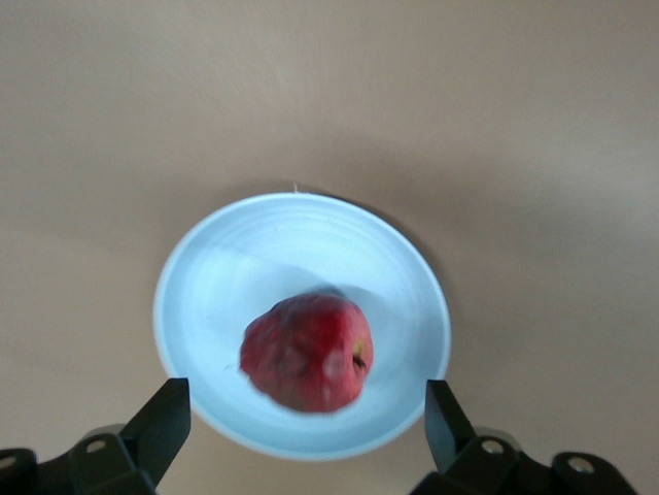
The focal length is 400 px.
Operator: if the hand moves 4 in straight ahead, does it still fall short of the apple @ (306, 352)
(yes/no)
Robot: no
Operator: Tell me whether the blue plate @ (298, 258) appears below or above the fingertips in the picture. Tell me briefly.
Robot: In the picture, the blue plate @ (298, 258) is above the fingertips.
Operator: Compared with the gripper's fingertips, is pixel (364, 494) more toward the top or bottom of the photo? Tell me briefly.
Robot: Pixel (364, 494) is closer to the bottom edge than the gripper's fingertips.
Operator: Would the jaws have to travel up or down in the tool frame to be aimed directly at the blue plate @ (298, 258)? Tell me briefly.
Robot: Shift up.
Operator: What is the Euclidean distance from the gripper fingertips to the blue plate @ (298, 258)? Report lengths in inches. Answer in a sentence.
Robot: From the fingertips, the distance to the blue plate @ (298, 258) comes to 5.0 in.
